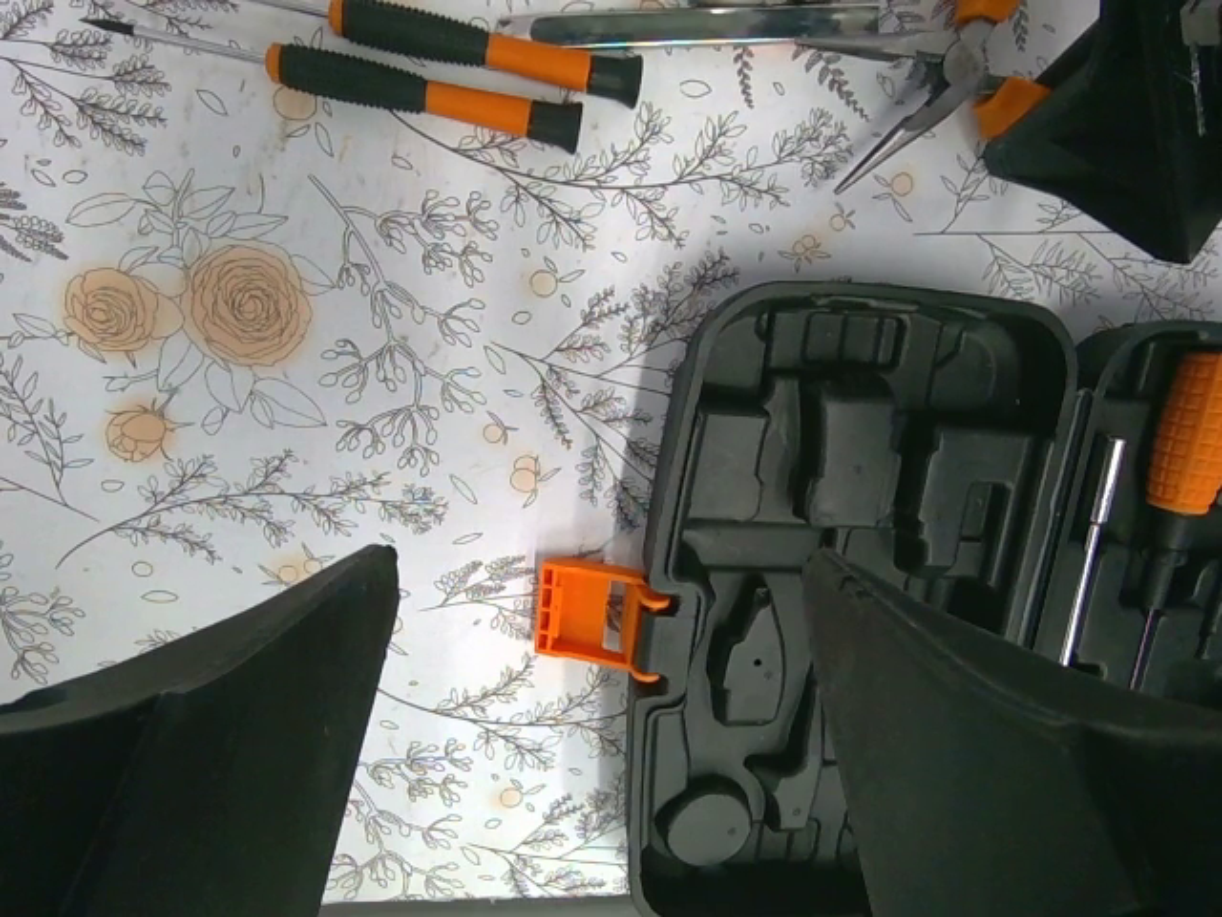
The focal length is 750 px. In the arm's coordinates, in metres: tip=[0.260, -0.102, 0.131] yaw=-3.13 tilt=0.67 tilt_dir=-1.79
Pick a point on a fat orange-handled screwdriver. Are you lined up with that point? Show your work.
Fat orange-handled screwdriver: pixel (1186, 463)
Going straight down, the gripper lands at: (543, 445)
Error right in the image ≈ 0.243 m
Error up in the image ≈ -0.010 m
Image right, in the arm's axes = (cos(yaw), sin(yaw)) = (cos(-3.13), sin(-3.13)) = (-1.000, -0.012)
Image up, in the arm's axes = (-sin(yaw), cos(yaw)) = (0.012, -1.000)
Move = error right * image right + error up * image up = 0.243 * (-1.000, -0.012) + (-0.010) * (0.012, -1.000) = (-0.243, 0.007) m
New position = tip + move = (0.260, -0.102) + (-0.243, 0.007) = (0.017, -0.095) m
Length of the move = sqrt((-0.243)^2 + 0.007^2) = 0.243 m
Lined up (within 0.02 m)? 0.243 >= 0.02, so no
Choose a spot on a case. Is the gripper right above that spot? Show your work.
Case: pixel (919, 434)
Going straight down, the gripper lands at: (543, 445)
Error right in the image ≈ 0.135 m
Error up in the image ≈ 0.002 m
Image right, in the arm's axes = (cos(yaw), sin(yaw)) = (cos(-3.13), sin(-3.13)) = (-1.000, -0.012)
Image up, in the arm's axes = (-sin(yaw), cos(yaw)) = (0.012, -1.000)
Move = error right * image right + error up * image up = 0.135 * (-1.000, -0.012) + 0.002 * (0.012, -1.000) = (-0.135, -0.004) m
New position = tip + move = (0.260, -0.102) + (-0.135, -0.004) = (0.125, -0.106) m
Length of the move = sqrt((-0.135)^2 + (-0.004)^2) = 0.135 m
Lined up (within 0.02 m)? 0.135 >= 0.02, so no
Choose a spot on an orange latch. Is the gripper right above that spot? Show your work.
Orange latch: pixel (575, 587)
Going straight down, the gripper lands at: (543, 445)
Error right in the image ≈ 0.009 m
Error up in the image ≈ -0.053 m
Image right, in the arm's axes = (cos(yaw), sin(yaw)) = (cos(-3.13), sin(-3.13)) = (-1.000, -0.012)
Image up, in the arm's axes = (-sin(yaw), cos(yaw)) = (0.012, -1.000)
Move = error right * image right + error up * image up = 0.009 * (-1.000, -0.012) + (-0.053) * (0.012, -1.000) = (-0.010, 0.053) m
New position = tip + move = (0.260, -0.102) + (-0.010, 0.053) = (0.250, -0.049) m
Length of the move = sqrt((-0.010)^2 + 0.053^2) = 0.054 m
Lined up (within 0.02 m)? 0.054 >= 0.02, so no
